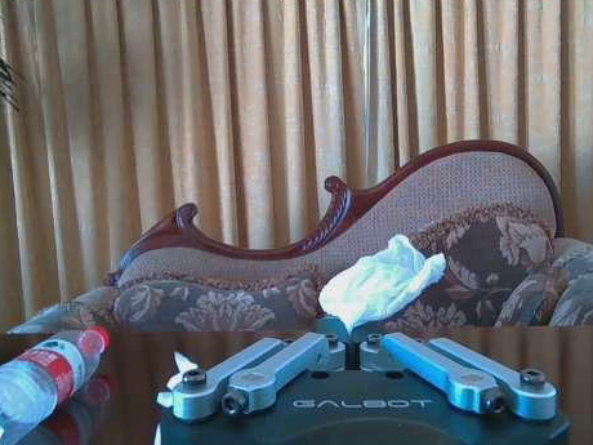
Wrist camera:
<question>please estimate depth for the spot at pixel 516,7</question>
<answer>Approximately 2.21 m</answer>
<question>What's the depth to the spot at pixel 257,305?</question>
<answer>Approximately 1.67 m</answer>
<question>Depth to the spot at pixel 57,294, please.</question>
<answer>Approximately 2.62 m</answer>
<question>Is the spot at pixel 312,146 more distant from the camera than 5 m?</question>
<answer>No</answer>
